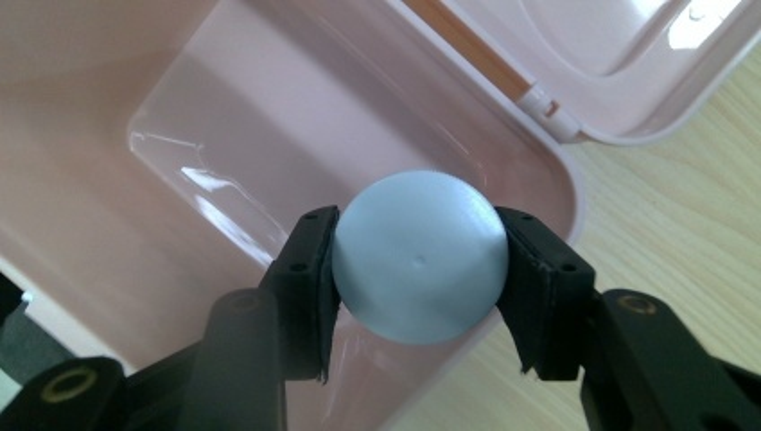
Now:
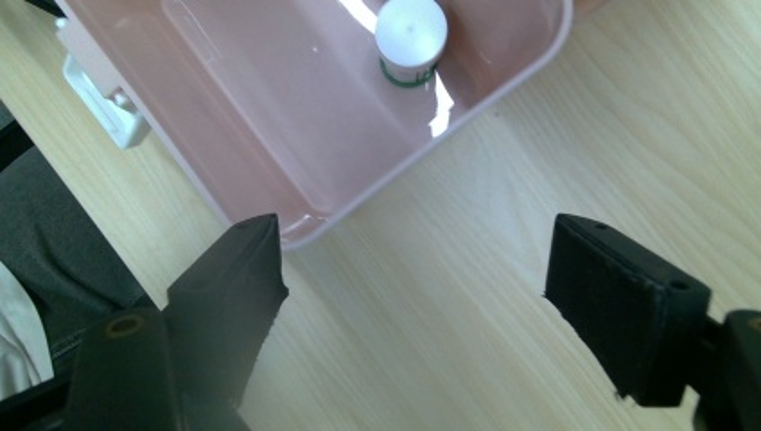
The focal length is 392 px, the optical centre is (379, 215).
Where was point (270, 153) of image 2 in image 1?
hidden
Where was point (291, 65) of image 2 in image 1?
[276, 183]
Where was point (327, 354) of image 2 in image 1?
out of view
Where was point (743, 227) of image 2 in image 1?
out of view
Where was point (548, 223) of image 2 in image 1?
hidden
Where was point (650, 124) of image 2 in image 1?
[675, 176]
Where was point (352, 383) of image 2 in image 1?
out of view
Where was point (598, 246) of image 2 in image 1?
on the gripper
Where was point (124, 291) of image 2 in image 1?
hidden
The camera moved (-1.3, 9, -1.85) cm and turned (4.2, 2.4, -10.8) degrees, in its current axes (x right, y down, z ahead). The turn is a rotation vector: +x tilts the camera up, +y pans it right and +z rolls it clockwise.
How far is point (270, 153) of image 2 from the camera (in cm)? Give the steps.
In image 1: hidden, so can't triangulate
Estimated depth ≈ 27.7 cm
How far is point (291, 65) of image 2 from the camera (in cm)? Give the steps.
In image 1: (276, 183)
Lens distortion: small
With the camera's turn undone = (276, 183) rotated by (-4.2, -2.4, 10.8) degrees = (264, 191)
Shift in y = 191 - 65 = 126 px
Pixels from centre = 191 - 215 = -24 px
Depth = (focal length × move down - pixels from centre × move ahead) / shift = (392 × 9 - (-24) × (-1.85)) / 126 = (3528 - 44.4) / 126 = 3483.6 / 126 = 27.6 cm
